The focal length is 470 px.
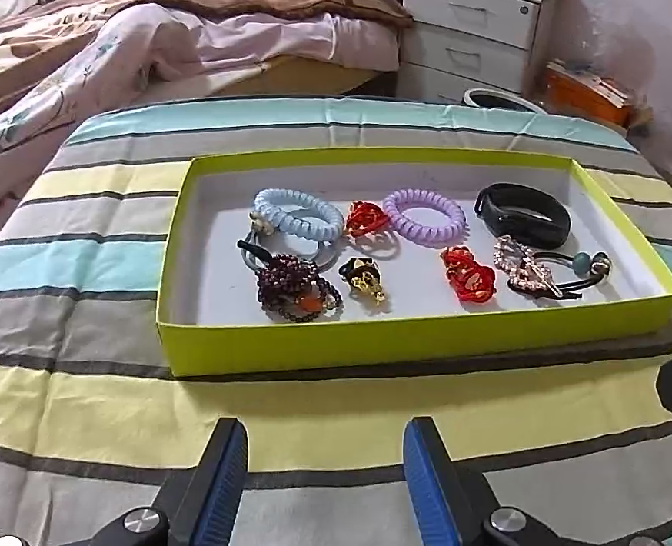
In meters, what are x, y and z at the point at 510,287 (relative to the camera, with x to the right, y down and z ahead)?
(0.100, 0.008, 0.258)

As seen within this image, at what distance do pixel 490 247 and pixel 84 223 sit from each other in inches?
10.43

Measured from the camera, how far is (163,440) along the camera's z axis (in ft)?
0.594

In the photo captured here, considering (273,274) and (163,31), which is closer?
(273,274)

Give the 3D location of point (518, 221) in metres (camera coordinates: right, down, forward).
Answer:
(0.115, -0.034, 0.283)

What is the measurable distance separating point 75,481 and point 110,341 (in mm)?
76

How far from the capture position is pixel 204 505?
3.17 inches

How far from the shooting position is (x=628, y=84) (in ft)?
4.422

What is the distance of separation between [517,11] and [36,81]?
45.54 inches

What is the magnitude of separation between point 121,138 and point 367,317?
0.297 meters

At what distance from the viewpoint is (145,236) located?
28.0 cm

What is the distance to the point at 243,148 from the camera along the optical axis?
0.371 metres

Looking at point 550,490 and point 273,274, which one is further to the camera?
point 273,274

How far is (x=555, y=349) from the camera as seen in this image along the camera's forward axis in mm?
229

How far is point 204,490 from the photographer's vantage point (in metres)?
0.085

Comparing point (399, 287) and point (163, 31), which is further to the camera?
point (163, 31)

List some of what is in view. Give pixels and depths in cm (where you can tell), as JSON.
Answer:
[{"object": "dark bead bracelet", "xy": [294, 289]}, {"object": "purple coil tie", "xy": [425, 216]}, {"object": "lime-green tray", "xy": [397, 343], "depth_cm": 20.5}, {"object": "gold charm", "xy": [364, 277], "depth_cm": 24.3}, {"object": "bed", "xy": [28, 93]}, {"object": "black band", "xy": [523, 216]}]

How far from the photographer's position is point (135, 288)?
24.6cm
